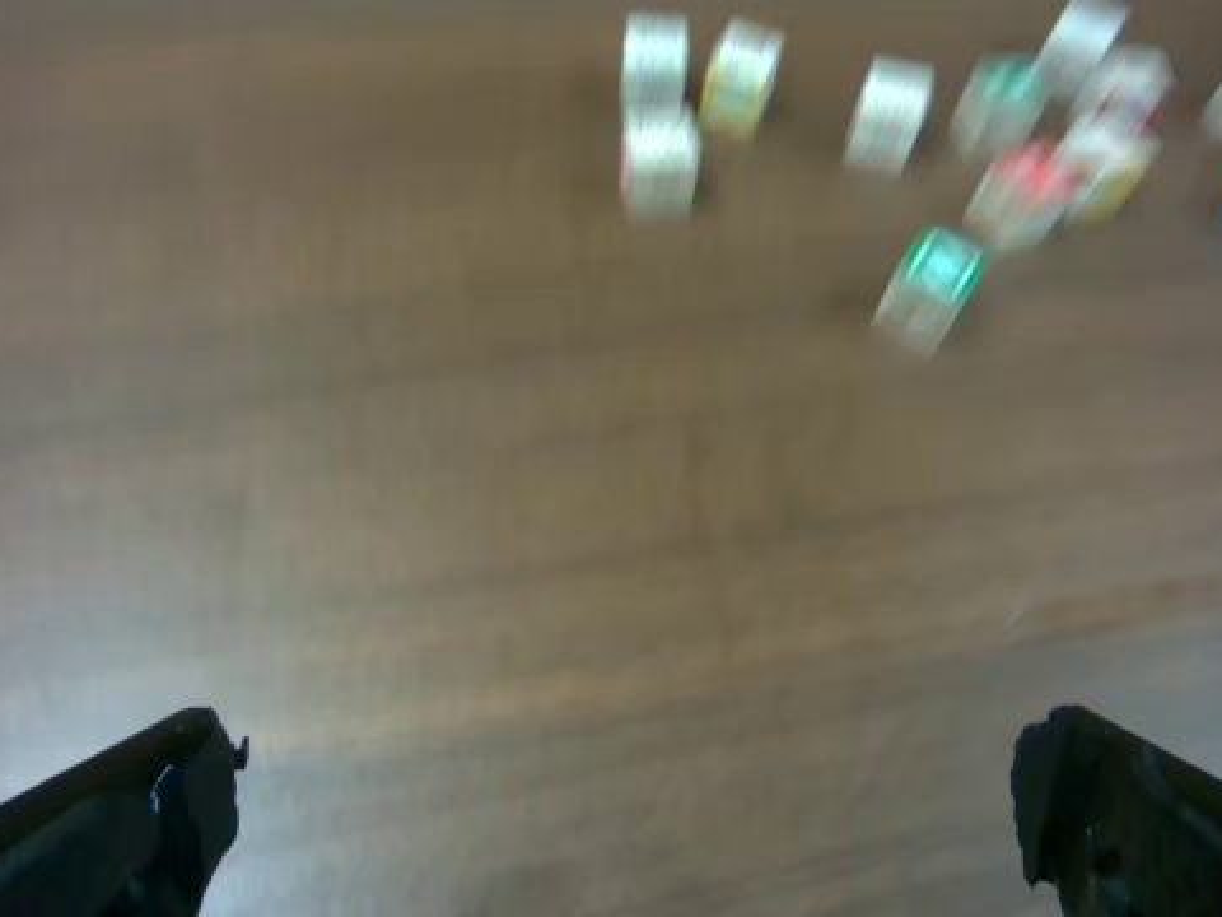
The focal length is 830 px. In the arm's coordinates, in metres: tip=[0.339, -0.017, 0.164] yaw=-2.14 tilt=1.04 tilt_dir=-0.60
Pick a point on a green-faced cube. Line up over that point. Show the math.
Green-faced cube: pixel (938, 271)
Going straight down, the gripper lands at: (599, 902)
Error right in the picture ≈ 0.134 m
Error up in the picture ≈ 0.235 m
Picture right, in the arm's axes = (cos(yaw), sin(yaw)) = (cos(-2.14), sin(-2.14)) = (-0.539, -0.842)
Picture up, in the arm's axes = (-sin(yaw), cos(yaw)) = (0.842, -0.539)
Move = error right × picture right + error up × picture up = 0.134 × (-0.539, -0.842) + 0.235 × (0.842, -0.539) = (0.126, -0.239) m
Target = tip + move = (0.339, -0.017) + (0.126, -0.239) = (0.465, -0.256) m
Distance to move = √(0.126² + (-0.239)²) = 0.270 m
Lined up already (within 0.02 m)? 0.270 ≥ 0.02, so no
